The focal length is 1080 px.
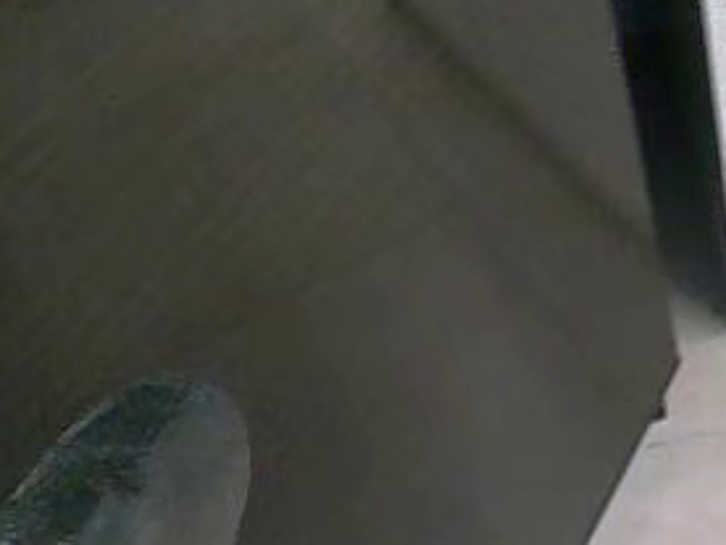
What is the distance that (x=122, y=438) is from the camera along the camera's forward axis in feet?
0.28

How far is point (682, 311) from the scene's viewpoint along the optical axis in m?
1.00

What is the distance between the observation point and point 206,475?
0.09 meters

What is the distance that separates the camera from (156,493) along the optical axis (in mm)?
78

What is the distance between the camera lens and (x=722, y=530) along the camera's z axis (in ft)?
2.70

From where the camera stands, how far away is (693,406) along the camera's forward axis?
0.92 m

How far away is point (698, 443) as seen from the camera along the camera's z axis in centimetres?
88.6

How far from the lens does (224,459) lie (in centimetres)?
9.5
